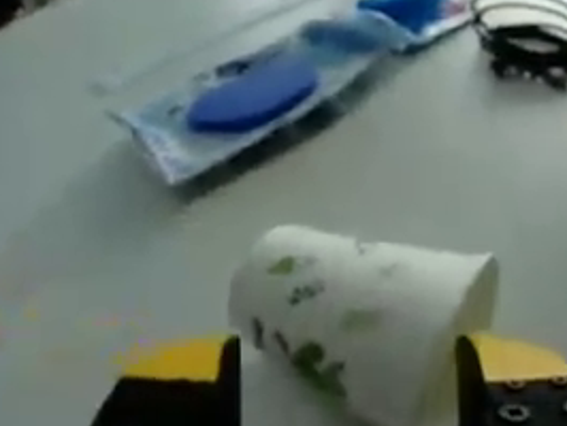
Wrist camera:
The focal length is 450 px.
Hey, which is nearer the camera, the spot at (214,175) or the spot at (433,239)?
Between the spot at (433,239) and the spot at (214,175), the nearer to the camera turns out to be the spot at (433,239).
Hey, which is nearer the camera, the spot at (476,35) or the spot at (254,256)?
Between the spot at (254,256) and the spot at (476,35), the nearer to the camera turns out to be the spot at (254,256).
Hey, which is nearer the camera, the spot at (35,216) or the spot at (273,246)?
Between the spot at (273,246) and the spot at (35,216), the nearer to the camera turns out to be the spot at (273,246).
